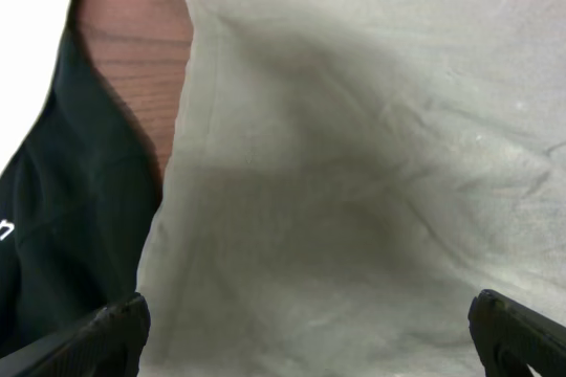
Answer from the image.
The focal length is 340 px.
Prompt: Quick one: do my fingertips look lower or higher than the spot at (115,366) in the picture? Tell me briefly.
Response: The fingertips are higher in the picture.

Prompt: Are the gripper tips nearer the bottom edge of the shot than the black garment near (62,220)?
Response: Yes.

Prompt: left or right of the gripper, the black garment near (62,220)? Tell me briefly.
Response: Left for the black garment.

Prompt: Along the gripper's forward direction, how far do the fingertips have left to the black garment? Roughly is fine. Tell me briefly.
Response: Roughly 77 millimetres.

